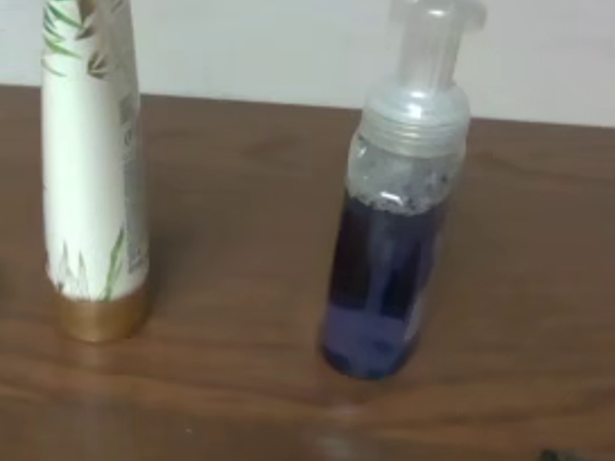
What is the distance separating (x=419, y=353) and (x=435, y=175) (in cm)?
10.4

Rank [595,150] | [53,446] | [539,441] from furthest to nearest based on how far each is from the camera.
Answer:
[595,150] → [539,441] → [53,446]

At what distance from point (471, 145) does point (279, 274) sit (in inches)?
9.21

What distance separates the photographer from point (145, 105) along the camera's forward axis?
1.900ft

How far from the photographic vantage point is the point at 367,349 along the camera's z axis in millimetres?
339

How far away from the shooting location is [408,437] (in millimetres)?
323

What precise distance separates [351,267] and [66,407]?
0.450 feet

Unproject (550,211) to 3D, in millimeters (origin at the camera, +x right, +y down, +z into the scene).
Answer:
(151, -12, 507)

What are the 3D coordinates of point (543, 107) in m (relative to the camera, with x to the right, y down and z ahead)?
(0.180, -0.097, 0.623)

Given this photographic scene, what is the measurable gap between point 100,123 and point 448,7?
0.452ft

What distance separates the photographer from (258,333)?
1.196ft

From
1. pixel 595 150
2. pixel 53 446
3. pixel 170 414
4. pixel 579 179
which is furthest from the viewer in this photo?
pixel 595 150

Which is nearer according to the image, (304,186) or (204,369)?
(204,369)

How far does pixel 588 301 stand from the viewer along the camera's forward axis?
0.42m

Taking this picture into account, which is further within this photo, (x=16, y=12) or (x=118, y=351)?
(x=16, y=12)

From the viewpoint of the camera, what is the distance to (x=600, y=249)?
47.3 cm

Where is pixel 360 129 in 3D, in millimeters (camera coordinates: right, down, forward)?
(21, -42, 315)

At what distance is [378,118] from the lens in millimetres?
307

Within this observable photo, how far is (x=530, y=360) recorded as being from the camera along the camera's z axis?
1.239ft

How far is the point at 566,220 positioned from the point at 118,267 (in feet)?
0.99

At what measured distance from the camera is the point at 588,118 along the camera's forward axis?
0.63 m

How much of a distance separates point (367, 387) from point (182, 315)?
0.10m

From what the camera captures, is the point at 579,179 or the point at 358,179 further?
the point at 579,179
